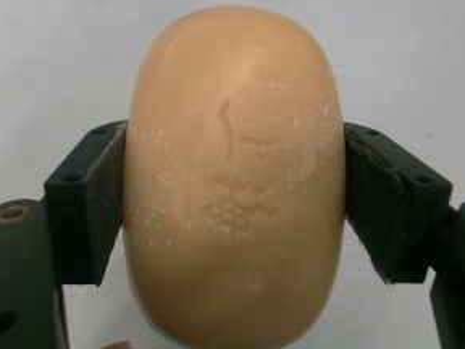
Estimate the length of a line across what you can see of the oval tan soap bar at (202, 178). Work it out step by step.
Physical size ≈ 5.8 cm
Edge pixels: (125, 178), (344, 178)
Apparent size = 344 - 125 = 219 px
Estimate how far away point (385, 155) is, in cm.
8.4
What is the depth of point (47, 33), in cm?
18.9
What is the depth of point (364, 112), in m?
0.189
